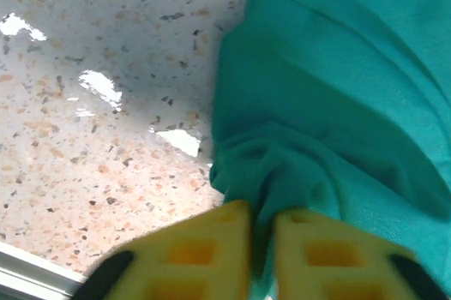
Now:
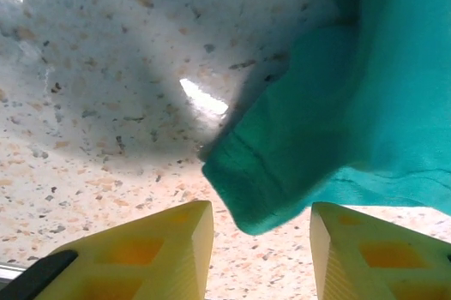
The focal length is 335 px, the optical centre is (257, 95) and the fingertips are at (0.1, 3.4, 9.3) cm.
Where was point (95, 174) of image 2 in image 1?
[34, 115]
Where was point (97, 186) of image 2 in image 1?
[34, 130]
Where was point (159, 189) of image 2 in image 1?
[95, 142]
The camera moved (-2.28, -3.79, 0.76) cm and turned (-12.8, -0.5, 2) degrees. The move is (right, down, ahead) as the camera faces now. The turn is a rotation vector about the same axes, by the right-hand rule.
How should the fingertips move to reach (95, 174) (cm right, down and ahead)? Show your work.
In image 1: (34, 115)
Lens distortion: small
Without the rotation = (34, 115) rotated by (12.8, 0.5, -2) degrees = (36, 48)
Parallax in y = 48 − 174 = -126 px
Pixels from centre = 48 − 95 = -47 px
Depth = (focal length × move down − pixels from centre × move ahead) ÷ parallax = (335 × (-3.79) − (-47) × 0.76) ÷ (-126) = (-1269.65 − (-35.72)) ÷ (-126) = -1233.93 ÷ (-126) = 9.8 cm
Right of the camera = (x − centre x) × depth ÷ focal length = (95 − 257) × 9.8 ÷ 335 = -4.7 cm
Down from the camera = (y − centre y) × depth ÷ focal length = (174 − 95) × 9.8 ÷ 335 = 2.3 cm
Offset = (right, down, depth) − fingertips = (-4.7, 2.3, 9.8) − (0.1, 3.4, 9.3) = (-4.8, -1.1, 0.5) cm
Is that point where the fingertips would close? maybe
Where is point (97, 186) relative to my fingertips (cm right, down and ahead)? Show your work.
In image 1: (34, 130)
Lens distortion: small
Without the rotation = (34, 130) rotated by (12.8, 0.5, -2) degrees = (38, 63)
Parallax in y = 63 − 186 = -123 px
Pixels from centre = 63 − 95 = -32 px
Depth = (focal length × move down − pixels from centre × move ahead) ÷ parallax = (335 × (-3.79) − (-32) × 0.76) ÷ (-123) = (-1269.65 − (-24.32)) ÷ (-123) = -1245.33 ÷ (-123) = 10.1 cm
Right of the camera = (x − centre x) × depth ÷ focal length = (97 − 257) × 10.1 ÷ 335 = -4.8 cm
Down from the camera = (y − centre y) × depth ÷ focal length = (186 − 95) × 10.1 ÷ 335 = 2.7 cm
Offset = (right, down, depth) − fingertips = (-4.8, 2.7, 10.1) − (0.1, 3.4, 9.3) = (-4.9, -0.7, 0.8) cm
Is that point where the fingertips would close? no
